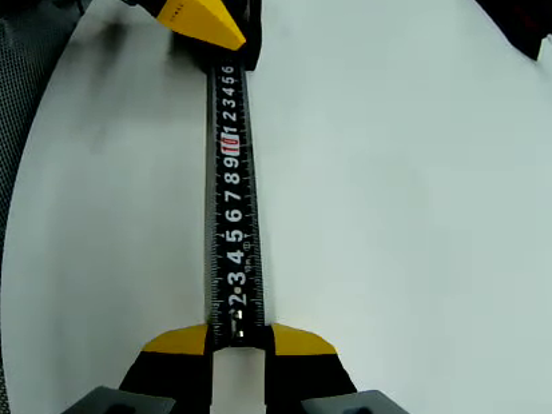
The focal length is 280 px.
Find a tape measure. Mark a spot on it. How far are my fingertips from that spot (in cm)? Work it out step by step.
Where the fingertips would meet: pixel (248, 313), depth: about 12.5 cm
Tape measure: pixel (238, 315), depth: about 10.7 cm
Forward = object depth - fingertip depth = 10.7 - 12.5 = -1.8 cm
Right of the fingertips: about -0.4 cm
Down from the fingertips: about -0.8 cm
Total distance = sqrt(forward^2 + right^2 + down^2) = sqrt((-1.8)^2 + (-0.4)^2 + (-0.8)^2) = 2.0 cm
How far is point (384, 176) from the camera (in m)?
0.148
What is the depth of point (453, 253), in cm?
13.0
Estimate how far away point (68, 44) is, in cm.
20.7
